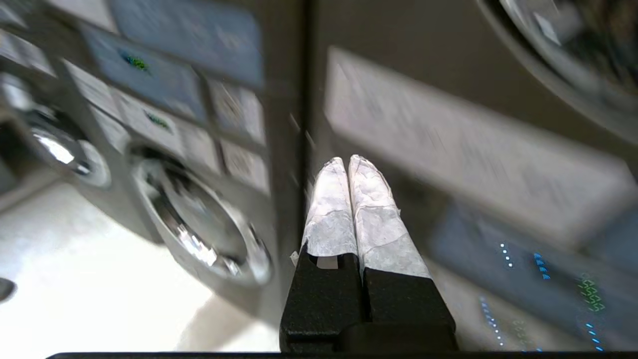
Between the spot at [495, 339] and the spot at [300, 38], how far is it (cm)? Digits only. 53.0
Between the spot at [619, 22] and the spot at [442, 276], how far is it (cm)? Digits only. 35.8
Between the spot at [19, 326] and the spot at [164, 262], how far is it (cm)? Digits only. 56.2
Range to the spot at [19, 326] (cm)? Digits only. 127.5
